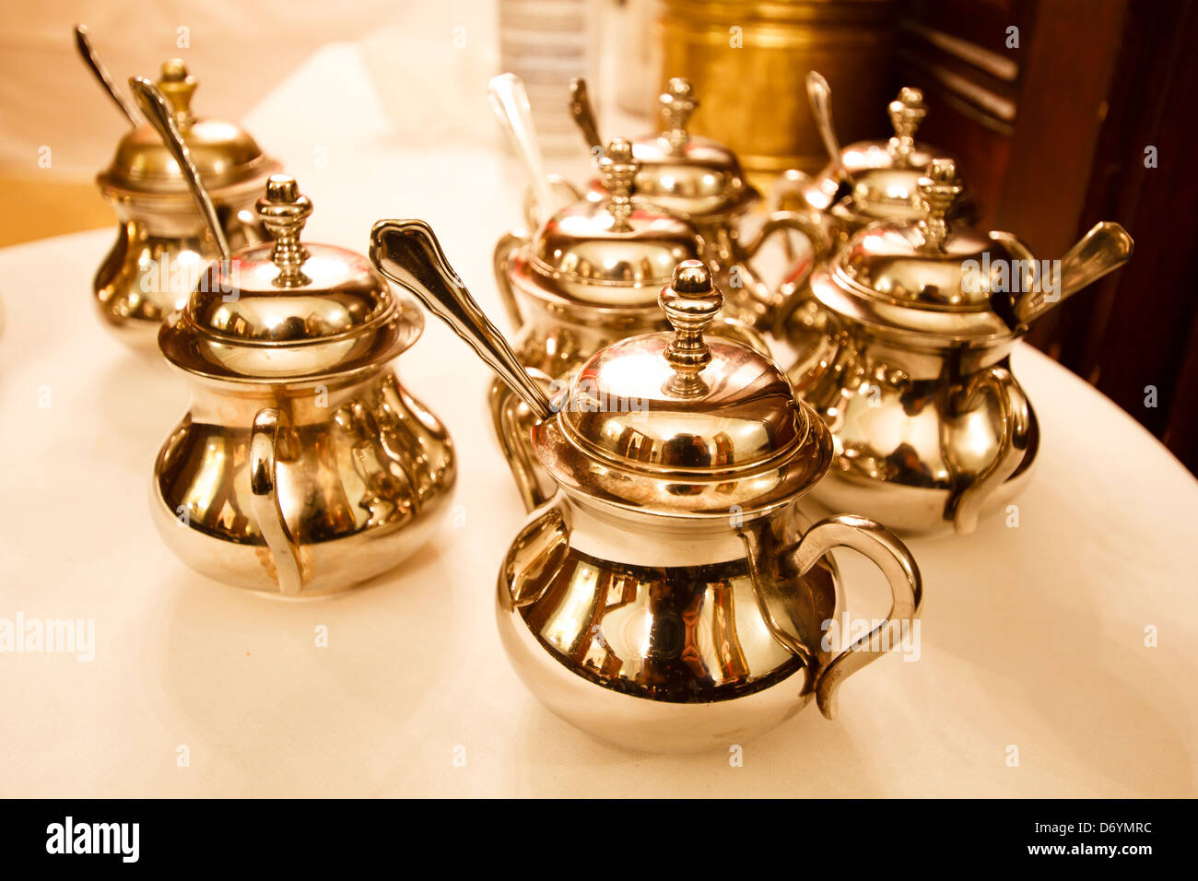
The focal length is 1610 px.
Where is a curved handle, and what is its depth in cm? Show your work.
Location: (894, 577)
Edge pixels: (831, 718), (865, 519)
Apparent size = sqrt((865 - 831)^2 + (718 - 519)^2) = 202 px
True size: about 5.4 cm
Depth = focal length * true size / apparent size = 1610 * 5.4 / 202 = 43.0 cm
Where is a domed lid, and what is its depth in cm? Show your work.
Location: (684, 418)
Edge pixels: (540, 423), (826, 428)
Apparent size = sqrt((826 - 540)^2 + (428 - 423)^2) = 286 px
True size: about 7.6 cm
Depth = focal length * true size / apparent size = 1610 * 7.6 / 286 = 42.8 cm
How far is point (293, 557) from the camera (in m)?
0.49
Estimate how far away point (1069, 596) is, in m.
0.54
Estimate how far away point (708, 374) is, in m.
0.44
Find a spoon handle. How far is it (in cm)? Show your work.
Location: (450, 299)
Edge pixels: (380, 220), (550, 415)
Apparent size = sqrt((550 - 380)^2 + (415 - 220)^2) = 259 px
True size: about 7.1 cm
Depth = focal length * true size / apparent size = 1610 * 7.1 / 259 = 44.1 cm
